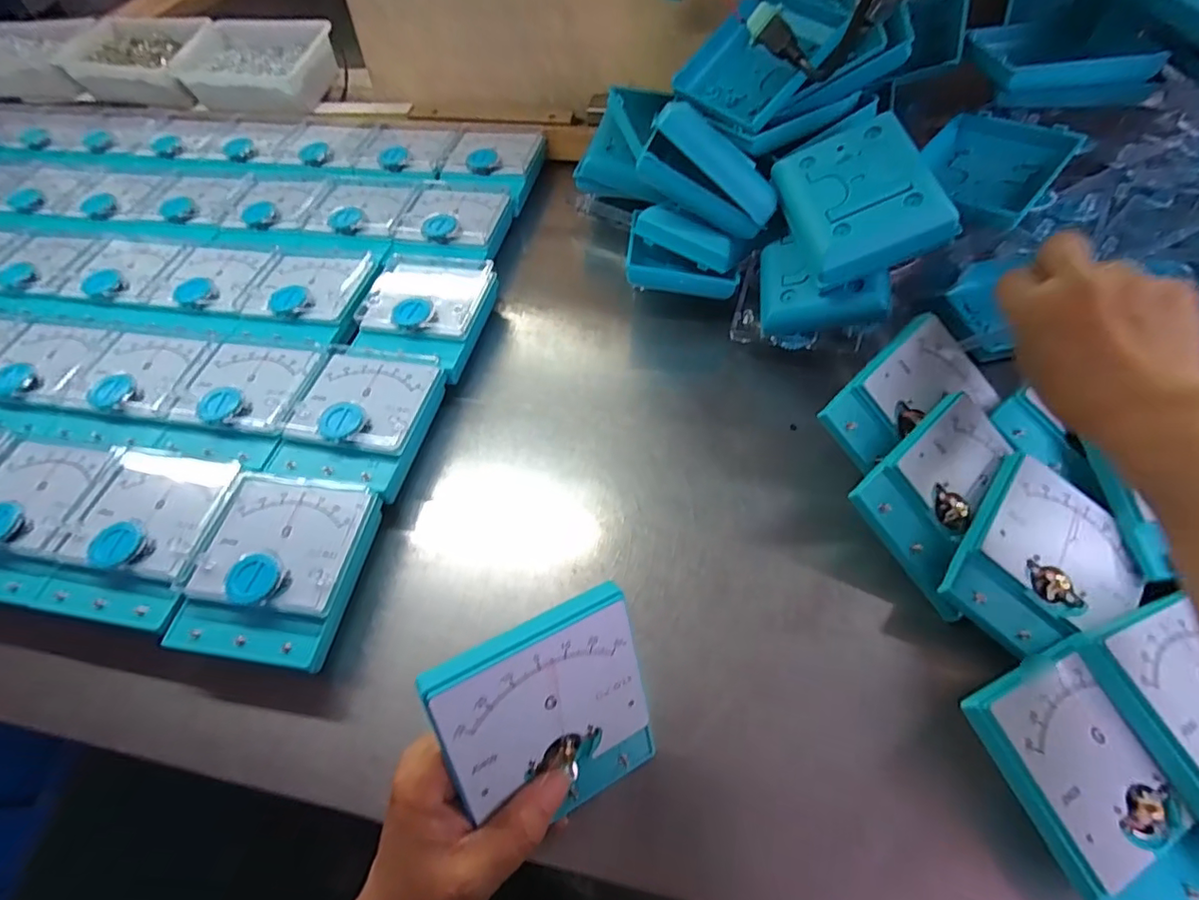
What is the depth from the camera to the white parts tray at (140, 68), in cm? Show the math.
Opposite edges: (54, 61), (207, 19)
Physical size across the line of sight ≈ 21.0 cm
Apparent size = √((207 − 54)² + (61 − 19)²) = 159 px
Focal length ≈ 540 px
Distance = focal length × physical size / apparent size = 540 × 21.0 / 159 = 71.3 cm
